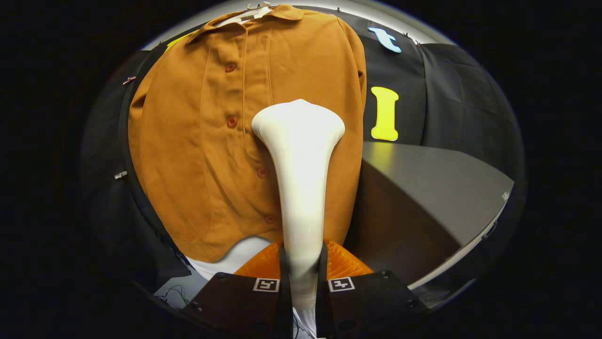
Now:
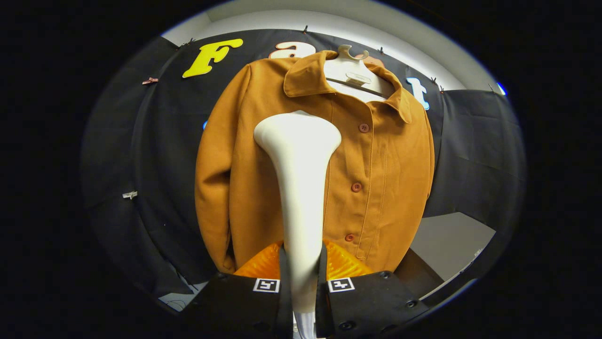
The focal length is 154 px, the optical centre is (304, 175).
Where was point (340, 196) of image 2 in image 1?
[214, 79]
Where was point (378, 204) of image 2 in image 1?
[262, 77]
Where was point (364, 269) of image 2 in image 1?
on the gripper
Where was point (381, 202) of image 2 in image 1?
[265, 75]
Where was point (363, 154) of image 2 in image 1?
[237, 43]
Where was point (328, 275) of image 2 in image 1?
on the gripper
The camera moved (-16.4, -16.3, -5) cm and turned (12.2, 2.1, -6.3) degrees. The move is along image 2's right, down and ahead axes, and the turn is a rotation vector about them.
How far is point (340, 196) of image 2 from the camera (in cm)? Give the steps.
Same point in image 1: (214, 79)
Lens distortion: too large to triangulate
Depth ≈ 21.5 cm
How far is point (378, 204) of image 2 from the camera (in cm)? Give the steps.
Same point in image 1: (262, 77)
Lens distortion: too large to triangulate
Depth ≈ 22.3 cm
